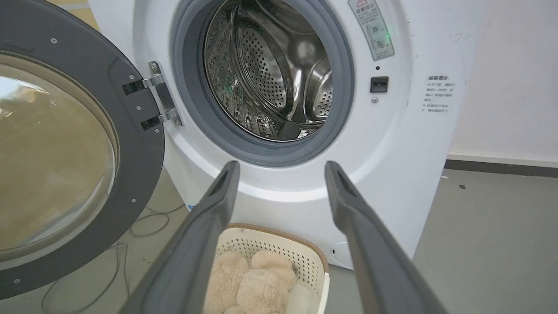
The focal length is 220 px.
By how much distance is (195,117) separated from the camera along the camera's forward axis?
461 mm

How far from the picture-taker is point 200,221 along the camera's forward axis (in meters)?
0.07

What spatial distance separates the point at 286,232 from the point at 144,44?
1.677ft

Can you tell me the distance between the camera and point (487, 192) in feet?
2.28

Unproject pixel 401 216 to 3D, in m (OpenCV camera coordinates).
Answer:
(0.224, 0.109, 0.381)

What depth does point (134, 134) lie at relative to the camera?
0.41 metres

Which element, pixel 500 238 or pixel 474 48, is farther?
pixel 500 238

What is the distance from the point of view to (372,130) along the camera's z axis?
33.2 cm

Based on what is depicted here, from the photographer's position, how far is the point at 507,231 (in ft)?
1.87

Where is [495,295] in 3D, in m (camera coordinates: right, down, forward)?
(0.501, 0.321, 0.452)

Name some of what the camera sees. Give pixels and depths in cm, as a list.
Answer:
- door (134,144): 41.8 cm

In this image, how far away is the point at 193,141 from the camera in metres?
0.51

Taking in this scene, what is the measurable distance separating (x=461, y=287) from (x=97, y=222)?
0.81 metres

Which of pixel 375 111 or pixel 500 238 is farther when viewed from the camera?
pixel 500 238

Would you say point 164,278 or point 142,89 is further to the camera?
point 142,89

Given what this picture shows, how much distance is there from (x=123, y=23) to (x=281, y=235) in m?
0.54

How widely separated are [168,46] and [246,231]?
445 millimetres

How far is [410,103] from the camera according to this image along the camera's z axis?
275mm
